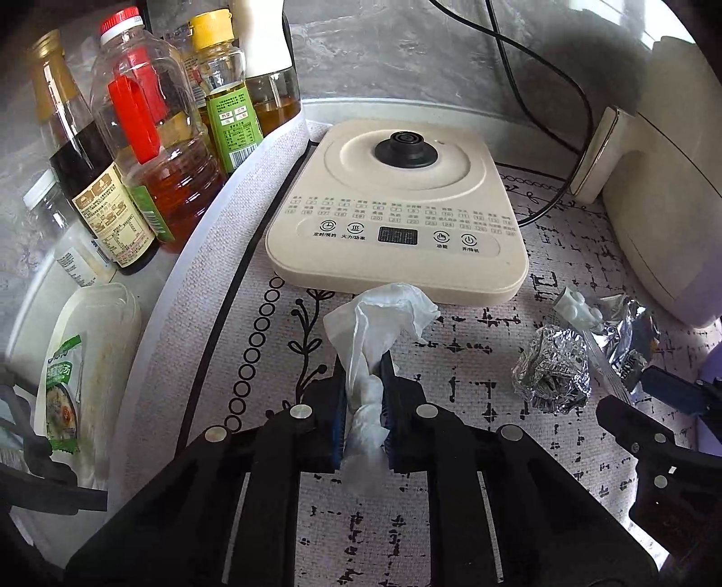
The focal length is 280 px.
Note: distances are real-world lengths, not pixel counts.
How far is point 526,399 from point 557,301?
6.8 cm

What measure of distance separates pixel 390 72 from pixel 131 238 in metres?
0.308

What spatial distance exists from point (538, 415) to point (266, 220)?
0.246 m

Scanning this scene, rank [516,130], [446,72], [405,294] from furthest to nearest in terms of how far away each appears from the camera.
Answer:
1. [516,130]
2. [446,72]
3. [405,294]

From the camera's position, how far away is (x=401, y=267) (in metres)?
0.153

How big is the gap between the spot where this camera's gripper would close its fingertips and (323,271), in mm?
55

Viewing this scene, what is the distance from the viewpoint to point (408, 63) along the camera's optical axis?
22.4cm

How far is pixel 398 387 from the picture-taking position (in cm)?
8.7

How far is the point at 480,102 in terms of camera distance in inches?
9.54

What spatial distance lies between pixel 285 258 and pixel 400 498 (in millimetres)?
147

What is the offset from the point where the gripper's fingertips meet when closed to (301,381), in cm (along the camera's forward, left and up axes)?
(1.5, 3.2, -1.6)

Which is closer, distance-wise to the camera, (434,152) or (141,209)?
(141,209)

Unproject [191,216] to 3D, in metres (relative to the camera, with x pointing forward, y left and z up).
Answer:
(0.186, 0.134, 0.058)

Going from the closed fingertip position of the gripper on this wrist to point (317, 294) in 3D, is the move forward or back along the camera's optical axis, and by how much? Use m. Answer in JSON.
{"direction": "forward", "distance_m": 0.048}

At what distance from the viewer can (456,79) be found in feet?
0.745

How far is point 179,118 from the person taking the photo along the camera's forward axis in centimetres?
14.0

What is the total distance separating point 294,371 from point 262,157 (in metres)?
0.192

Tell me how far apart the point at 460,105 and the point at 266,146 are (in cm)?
21.9

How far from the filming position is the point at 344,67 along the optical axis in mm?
237

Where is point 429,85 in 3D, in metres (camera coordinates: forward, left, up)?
(0.241, -0.076, 0.227)

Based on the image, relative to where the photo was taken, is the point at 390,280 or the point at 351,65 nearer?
the point at 390,280

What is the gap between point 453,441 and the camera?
0.207ft

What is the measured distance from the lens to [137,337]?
15.8cm

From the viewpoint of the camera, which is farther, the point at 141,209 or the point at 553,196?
the point at 553,196

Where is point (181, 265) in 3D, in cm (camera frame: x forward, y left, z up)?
(15.0, 11.4, 1.5)

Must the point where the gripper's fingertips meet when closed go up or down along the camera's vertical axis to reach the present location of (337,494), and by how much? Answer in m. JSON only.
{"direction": "down", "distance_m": 0.067}

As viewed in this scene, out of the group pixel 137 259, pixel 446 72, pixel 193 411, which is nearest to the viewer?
pixel 193 411
